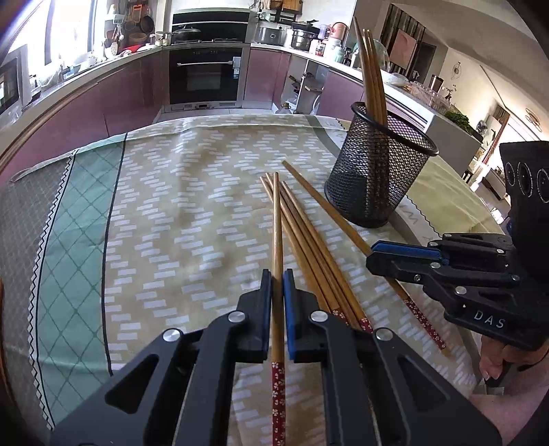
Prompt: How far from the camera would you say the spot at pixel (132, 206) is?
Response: It's roughly 0.162 m from the lens.

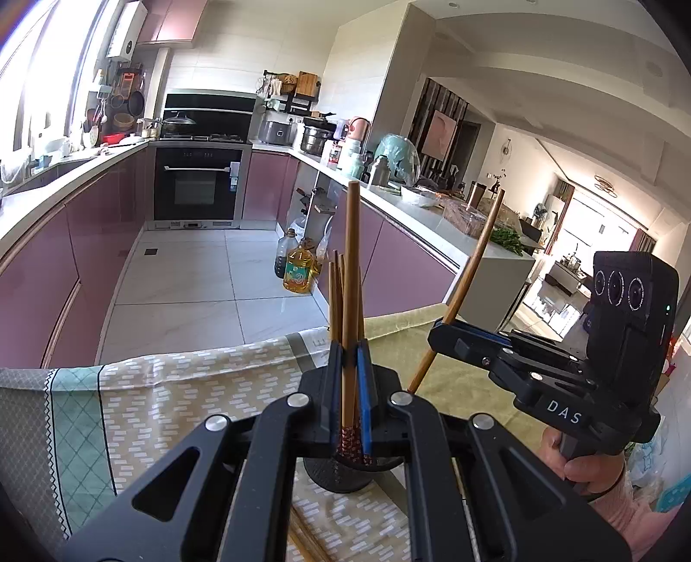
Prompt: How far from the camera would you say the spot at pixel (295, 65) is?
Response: It's roughly 2.035 m from the lens.

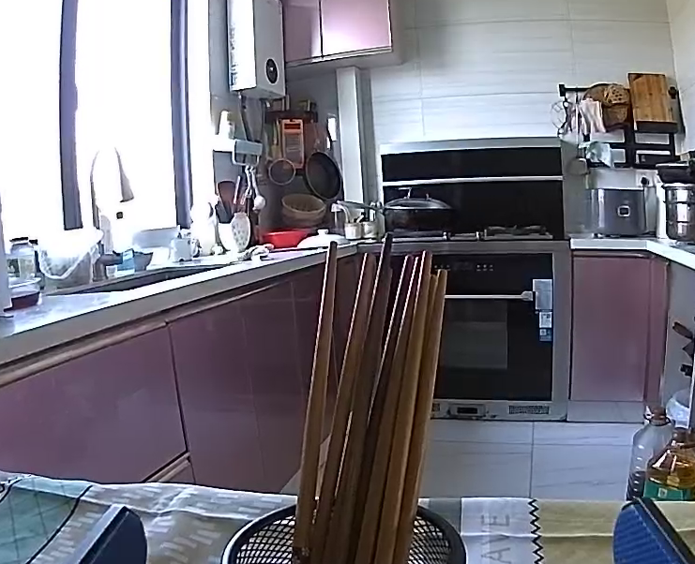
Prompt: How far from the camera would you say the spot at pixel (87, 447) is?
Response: It's roughly 0.944 m from the lens.

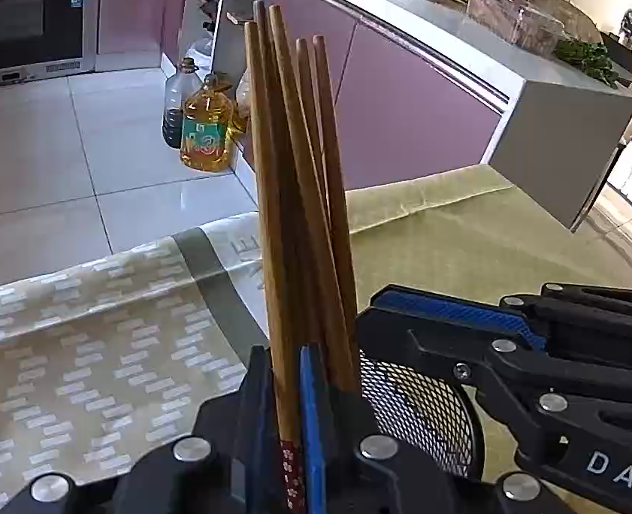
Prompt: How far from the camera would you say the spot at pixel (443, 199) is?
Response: It's roughly 0.440 m from the lens.

